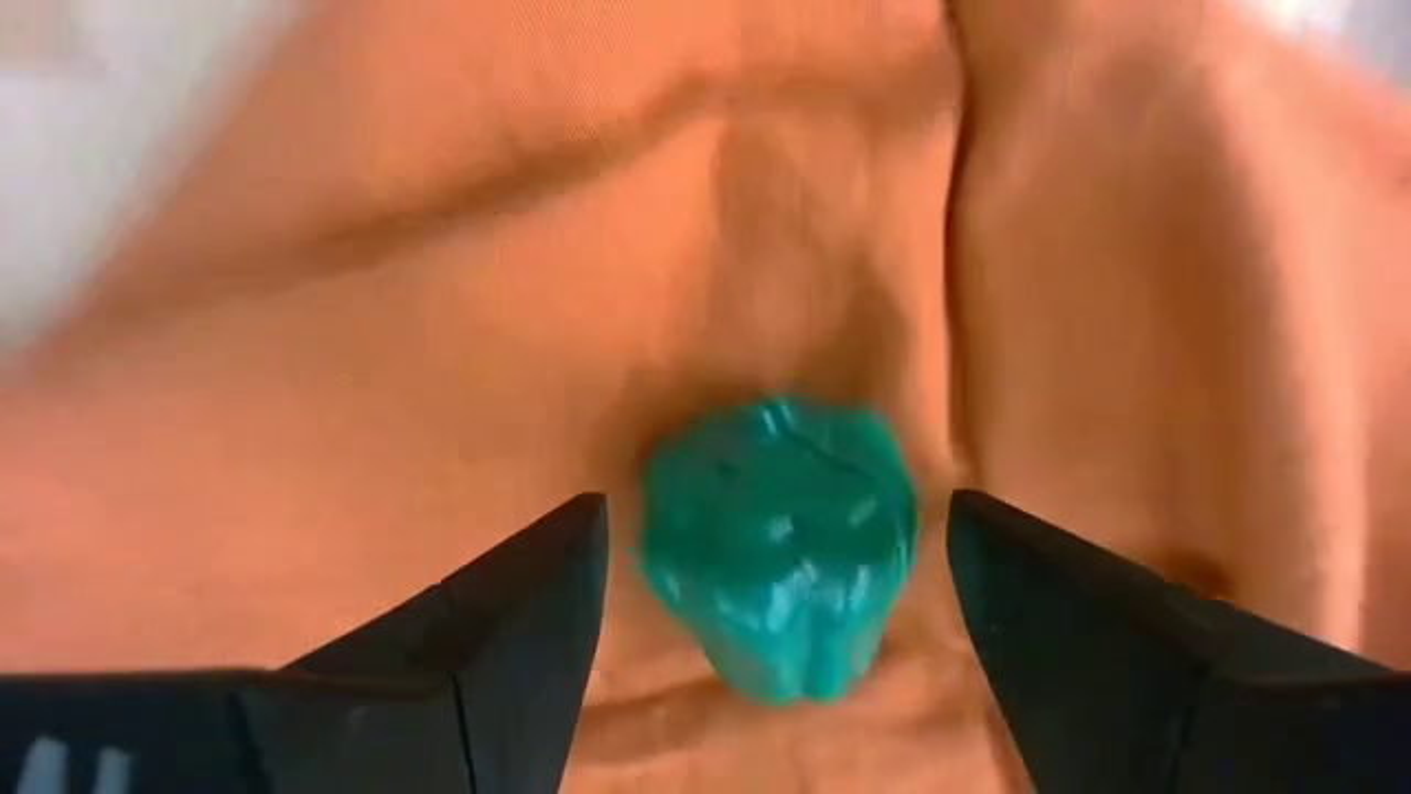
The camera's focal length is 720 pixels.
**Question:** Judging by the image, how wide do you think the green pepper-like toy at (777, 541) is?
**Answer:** My estimate is 45 mm.

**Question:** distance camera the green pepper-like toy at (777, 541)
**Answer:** Maybe 108 mm.

